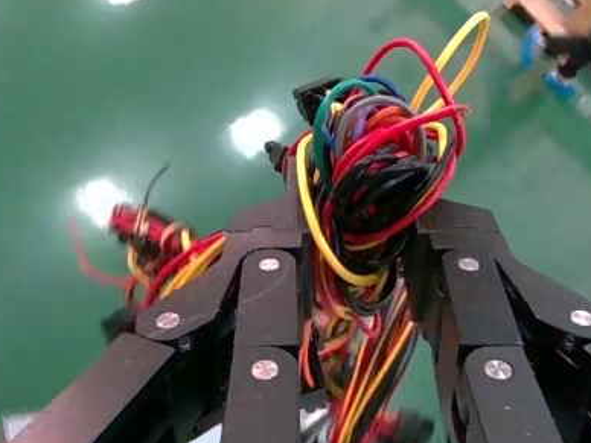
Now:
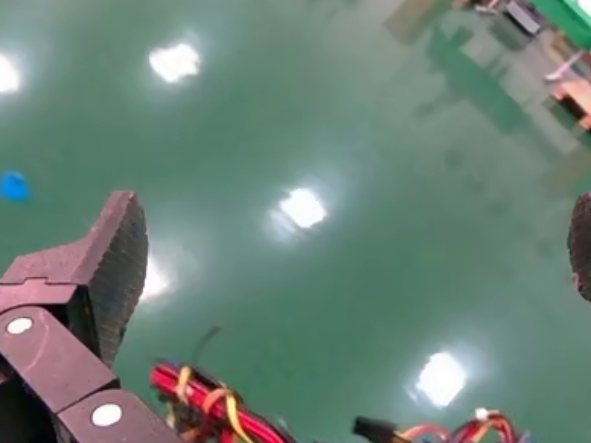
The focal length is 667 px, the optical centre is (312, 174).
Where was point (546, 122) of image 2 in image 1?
[497, 31]
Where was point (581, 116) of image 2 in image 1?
[531, 24]
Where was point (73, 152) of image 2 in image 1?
[20, 70]
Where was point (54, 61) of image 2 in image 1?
out of view
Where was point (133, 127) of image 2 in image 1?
[80, 43]
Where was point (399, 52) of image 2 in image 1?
out of view
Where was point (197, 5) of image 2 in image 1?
out of view
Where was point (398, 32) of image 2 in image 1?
out of view
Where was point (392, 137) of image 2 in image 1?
[344, 49]
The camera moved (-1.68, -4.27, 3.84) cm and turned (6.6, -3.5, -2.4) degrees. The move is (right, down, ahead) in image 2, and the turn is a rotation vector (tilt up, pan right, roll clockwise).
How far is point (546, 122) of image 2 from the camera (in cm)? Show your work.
In image 1: (497, 31)
Lens distortion: small
Corrected for the turn = (497, 31) rotated by (-6.6, 3.5, 2.4) degrees = (542, 116)
Disparity in y = 116 − 122 = -6 px, too small to triangulate
Depth by eye ≈ 466.2 cm
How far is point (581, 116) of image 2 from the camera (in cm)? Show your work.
In image 1: (531, 24)
Lens distortion: small
Corrected for the turn = (531, 24) rotated by (-6.6, 3.5, 2.4) degrees = (577, 111)
Disparity in y = 111 − 116 = -5 px, too small to triangulate
Depth by eye ≈ 515.6 cm
